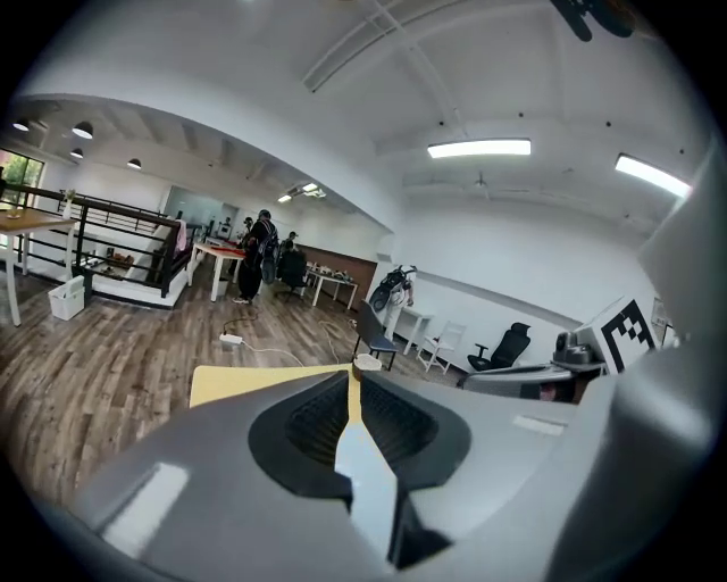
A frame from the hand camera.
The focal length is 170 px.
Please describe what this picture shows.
The picture shows a wide-angle view from a gripper in a bright, open workspace with tables, chairs, a dark railing and a few people in the background.
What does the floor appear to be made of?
Wood or wood-look planks
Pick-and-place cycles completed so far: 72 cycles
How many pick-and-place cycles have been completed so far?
72 cycles
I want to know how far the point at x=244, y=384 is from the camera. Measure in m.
It's 0.35 m away.
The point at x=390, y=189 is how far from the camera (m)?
It's 3.31 m away.
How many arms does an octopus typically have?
Eight arms
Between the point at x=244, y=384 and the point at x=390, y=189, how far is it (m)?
It's about 3.88 m.
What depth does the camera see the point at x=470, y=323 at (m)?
2.72 m from the camera.
